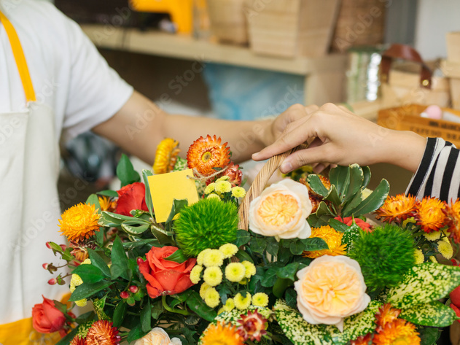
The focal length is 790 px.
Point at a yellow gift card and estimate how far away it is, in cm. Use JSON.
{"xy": [170, 191], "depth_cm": 93.1}
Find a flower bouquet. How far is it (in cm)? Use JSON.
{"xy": [254, 296], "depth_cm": 85.2}
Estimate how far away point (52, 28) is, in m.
1.22
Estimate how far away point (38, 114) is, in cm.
113.6
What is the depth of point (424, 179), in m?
1.02
